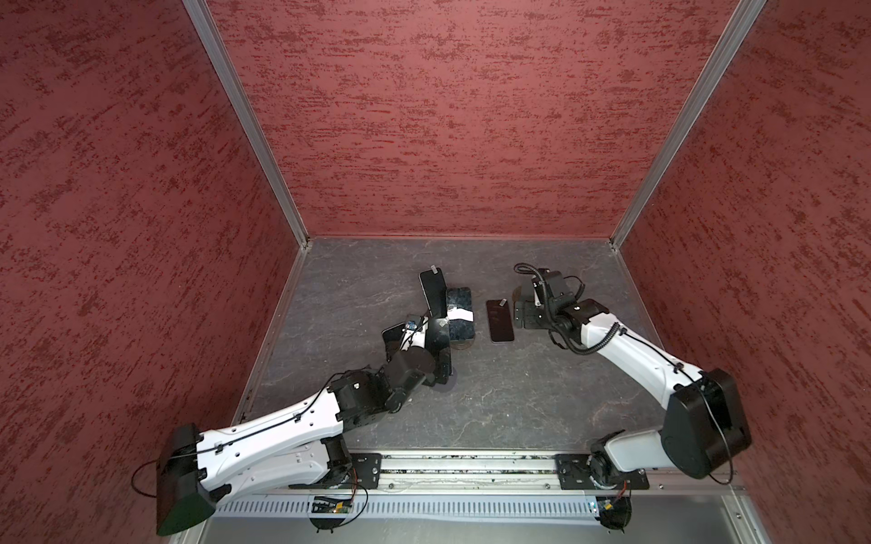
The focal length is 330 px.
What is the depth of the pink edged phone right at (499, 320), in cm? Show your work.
Real size ≈ 13.6 cm
Endpoints: (499, 299), (499, 341)
Size in the image = 341 - 299 = 42 px
Depth = focal length × real size / size in the image = 330 × 13.6 / 42 = 106.9 cm
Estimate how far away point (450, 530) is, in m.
0.694
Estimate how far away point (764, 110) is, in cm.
69.9
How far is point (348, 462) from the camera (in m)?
0.663
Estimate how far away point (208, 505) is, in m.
0.430
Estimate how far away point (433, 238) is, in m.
1.246
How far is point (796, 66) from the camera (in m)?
0.636
